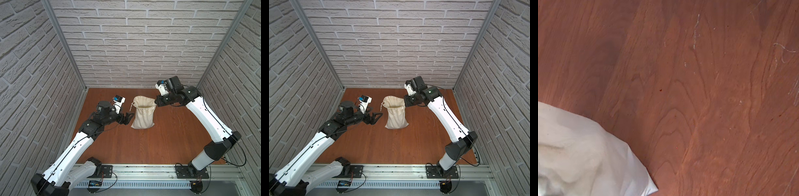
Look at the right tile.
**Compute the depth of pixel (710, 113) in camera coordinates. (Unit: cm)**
Looks like 39.2 cm.

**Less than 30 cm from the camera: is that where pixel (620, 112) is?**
no

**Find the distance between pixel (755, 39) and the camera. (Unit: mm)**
Depth: 415 mm.

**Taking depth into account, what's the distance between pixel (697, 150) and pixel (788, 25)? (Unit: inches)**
The distance is about 8.1 in.

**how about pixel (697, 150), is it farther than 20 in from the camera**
no

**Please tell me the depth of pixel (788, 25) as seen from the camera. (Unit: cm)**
The depth is 42.1 cm.

